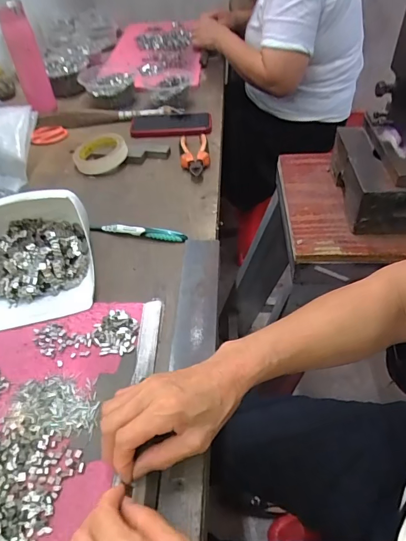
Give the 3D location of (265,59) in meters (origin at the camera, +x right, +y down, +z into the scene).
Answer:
(0.159, -0.539, 1.014)

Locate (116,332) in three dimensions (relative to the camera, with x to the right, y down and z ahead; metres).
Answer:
(-0.098, 0.070, 0.451)

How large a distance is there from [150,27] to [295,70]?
611 mm

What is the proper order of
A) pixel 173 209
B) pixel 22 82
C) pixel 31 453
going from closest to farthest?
pixel 31 453
pixel 173 209
pixel 22 82

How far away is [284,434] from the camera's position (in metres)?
0.497

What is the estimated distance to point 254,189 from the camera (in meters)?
1.268

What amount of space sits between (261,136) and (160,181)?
561mm

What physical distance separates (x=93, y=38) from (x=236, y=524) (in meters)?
1.416

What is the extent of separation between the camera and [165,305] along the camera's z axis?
0.501 meters

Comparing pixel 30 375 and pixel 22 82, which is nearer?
pixel 30 375

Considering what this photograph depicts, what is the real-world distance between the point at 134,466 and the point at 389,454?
29.9 cm

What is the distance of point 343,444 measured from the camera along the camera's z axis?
1.560 feet

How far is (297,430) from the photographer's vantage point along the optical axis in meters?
0.497

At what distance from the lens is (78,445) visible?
0.371 m

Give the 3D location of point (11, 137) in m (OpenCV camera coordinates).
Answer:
(-0.334, -0.232, 0.694)

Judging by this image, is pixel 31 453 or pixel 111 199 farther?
pixel 111 199

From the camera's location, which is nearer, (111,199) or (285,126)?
(111,199)

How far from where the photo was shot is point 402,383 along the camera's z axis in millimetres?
748

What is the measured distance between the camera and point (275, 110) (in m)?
1.088

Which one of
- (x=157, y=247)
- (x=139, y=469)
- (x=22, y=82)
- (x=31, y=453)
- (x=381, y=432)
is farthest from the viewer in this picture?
(x=22, y=82)

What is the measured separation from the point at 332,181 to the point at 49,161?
538 mm

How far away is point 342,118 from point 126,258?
2.972ft

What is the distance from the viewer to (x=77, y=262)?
533mm
